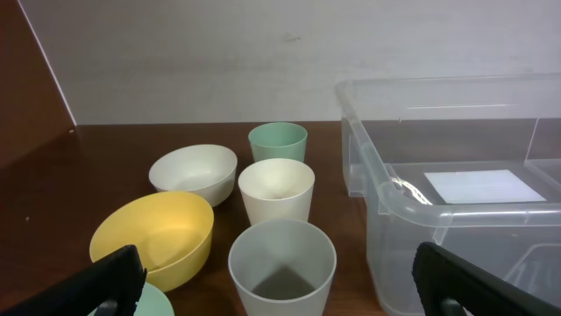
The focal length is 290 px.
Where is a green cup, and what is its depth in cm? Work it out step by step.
Pixel: (277, 139)
Edges: (250, 142), (306, 142)
Size in pixels = 306 - 250 = 56 px
True size: about 7.7 cm
Depth = focal length * true size / size in pixels = 290 * 7.7 / 56 = 39.9 cm
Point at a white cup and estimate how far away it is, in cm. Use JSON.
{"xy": [275, 181], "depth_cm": 33.1}
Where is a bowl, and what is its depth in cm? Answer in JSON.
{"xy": [164, 222], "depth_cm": 34.3}
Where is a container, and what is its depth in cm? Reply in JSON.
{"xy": [452, 139], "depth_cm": 42.2}
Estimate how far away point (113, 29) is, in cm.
57.1
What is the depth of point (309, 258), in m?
0.243
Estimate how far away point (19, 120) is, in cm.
55.4
